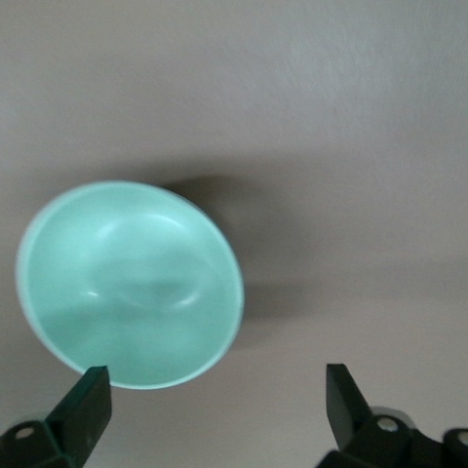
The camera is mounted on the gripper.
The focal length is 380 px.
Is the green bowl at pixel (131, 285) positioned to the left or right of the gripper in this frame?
Left
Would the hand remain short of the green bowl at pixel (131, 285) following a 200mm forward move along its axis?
No
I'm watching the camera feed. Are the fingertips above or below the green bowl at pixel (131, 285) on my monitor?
Below
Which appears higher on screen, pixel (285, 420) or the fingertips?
The fingertips
